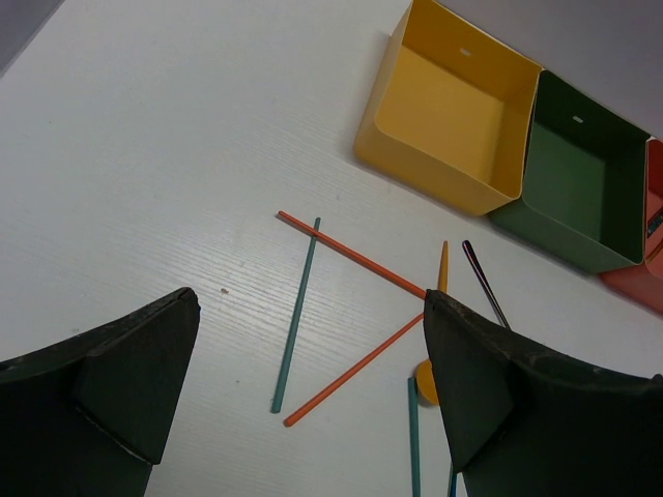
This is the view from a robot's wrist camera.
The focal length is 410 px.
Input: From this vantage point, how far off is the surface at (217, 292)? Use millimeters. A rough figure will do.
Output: 362 millimetres
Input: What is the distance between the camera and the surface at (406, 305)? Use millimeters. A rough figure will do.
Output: 418 millimetres
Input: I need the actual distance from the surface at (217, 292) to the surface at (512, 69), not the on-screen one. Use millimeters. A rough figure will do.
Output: 449 millimetres
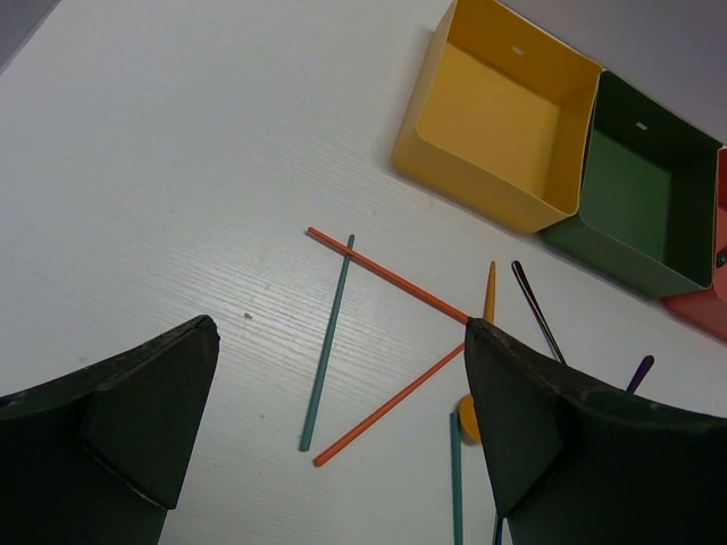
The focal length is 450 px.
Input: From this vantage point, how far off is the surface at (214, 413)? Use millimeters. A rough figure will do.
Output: 334 millimetres
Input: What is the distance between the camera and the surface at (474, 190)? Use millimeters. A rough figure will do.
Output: 430 millimetres
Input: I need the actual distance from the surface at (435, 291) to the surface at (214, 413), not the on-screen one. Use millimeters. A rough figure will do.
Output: 220 millimetres
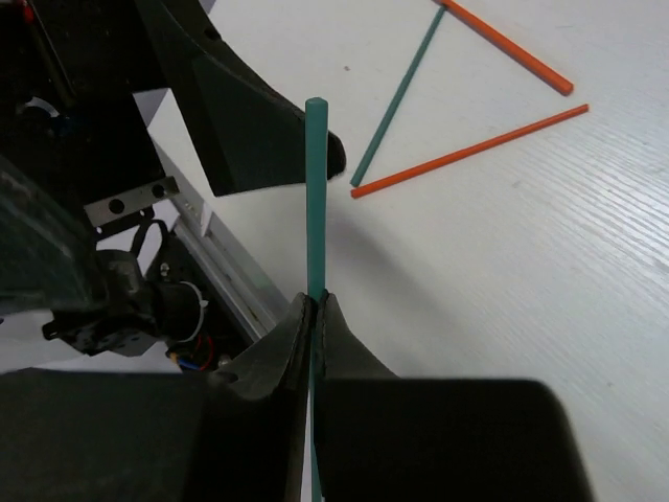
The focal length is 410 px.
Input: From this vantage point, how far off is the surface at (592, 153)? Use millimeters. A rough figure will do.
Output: 272 millimetres
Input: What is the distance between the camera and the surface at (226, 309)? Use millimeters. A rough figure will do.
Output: 439 millimetres
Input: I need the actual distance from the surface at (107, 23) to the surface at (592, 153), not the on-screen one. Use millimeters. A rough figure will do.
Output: 287 millimetres
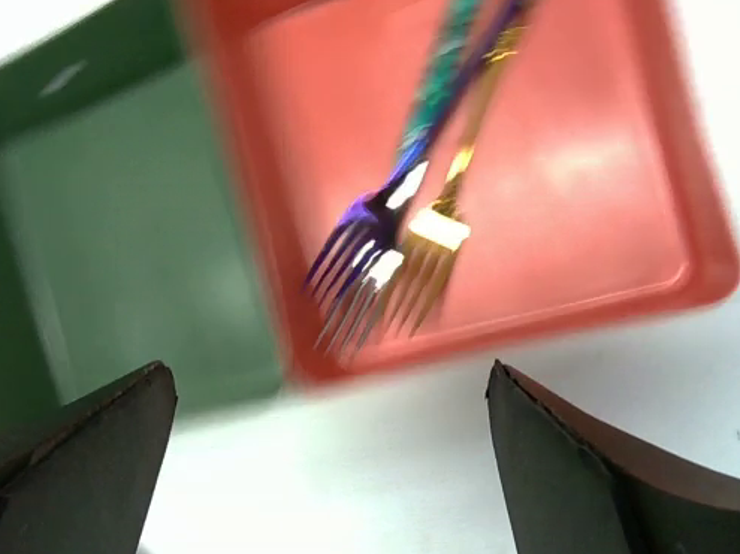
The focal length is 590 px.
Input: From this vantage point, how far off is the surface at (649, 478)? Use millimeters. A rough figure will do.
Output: 76 millimetres
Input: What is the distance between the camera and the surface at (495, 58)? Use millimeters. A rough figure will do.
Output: 296 millimetres
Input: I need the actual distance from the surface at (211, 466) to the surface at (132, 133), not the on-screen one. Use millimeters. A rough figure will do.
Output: 205 millimetres
